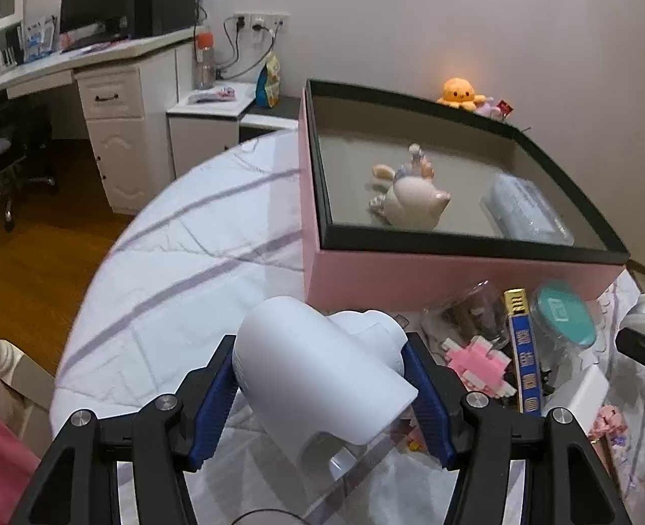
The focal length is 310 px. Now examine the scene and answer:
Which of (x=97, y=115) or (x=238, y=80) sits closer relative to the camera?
(x=97, y=115)

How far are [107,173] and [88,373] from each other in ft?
4.079

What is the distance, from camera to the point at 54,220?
1.072 meters

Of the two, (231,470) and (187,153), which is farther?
(187,153)

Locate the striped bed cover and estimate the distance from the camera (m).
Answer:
[184, 271], 0.167 m

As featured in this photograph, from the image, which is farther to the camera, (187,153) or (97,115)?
(187,153)

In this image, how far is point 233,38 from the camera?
1.057 meters

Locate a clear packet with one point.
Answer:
[527, 213]

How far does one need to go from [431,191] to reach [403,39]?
1242 mm

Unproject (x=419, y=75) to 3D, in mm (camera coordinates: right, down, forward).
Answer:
(425, -809, 1131)

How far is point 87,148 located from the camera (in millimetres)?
1495

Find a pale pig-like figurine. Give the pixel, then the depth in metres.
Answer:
(409, 198), 0.192 metres

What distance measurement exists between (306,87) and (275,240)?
16.5 centimetres

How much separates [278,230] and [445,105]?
25.7cm

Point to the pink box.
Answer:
(426, 276)

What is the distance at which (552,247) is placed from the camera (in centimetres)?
15.1

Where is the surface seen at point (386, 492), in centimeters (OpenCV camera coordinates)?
(2.8, 9.9, 10.5)

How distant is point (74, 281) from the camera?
35.65 inches

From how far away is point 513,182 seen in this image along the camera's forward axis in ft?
0.800

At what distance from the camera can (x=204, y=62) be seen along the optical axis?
104.0cm

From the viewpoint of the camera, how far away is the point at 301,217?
0.216 meters
